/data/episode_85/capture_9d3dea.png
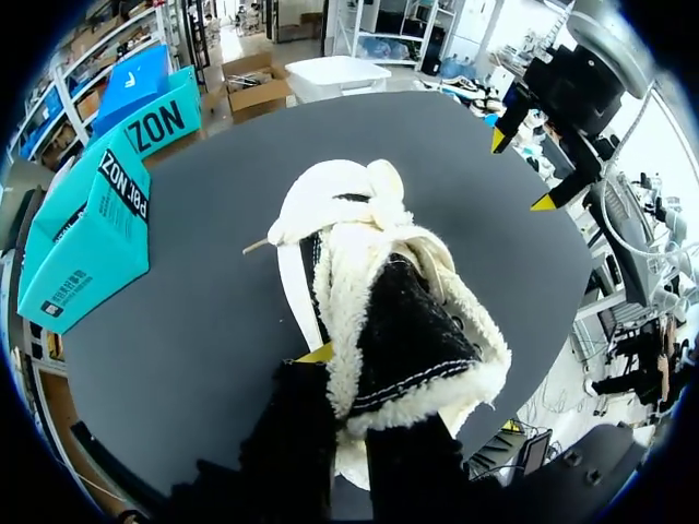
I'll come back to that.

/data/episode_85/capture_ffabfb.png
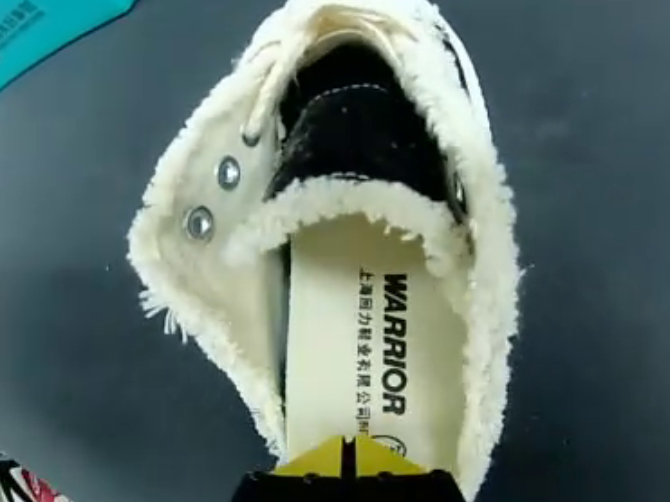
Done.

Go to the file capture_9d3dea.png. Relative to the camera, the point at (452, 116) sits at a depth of 484 mm.
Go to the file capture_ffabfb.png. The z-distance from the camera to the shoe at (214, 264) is 99 mm.
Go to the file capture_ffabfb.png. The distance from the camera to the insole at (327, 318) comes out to 119 mm.
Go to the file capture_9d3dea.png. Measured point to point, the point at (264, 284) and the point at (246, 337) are 66 mm apart.
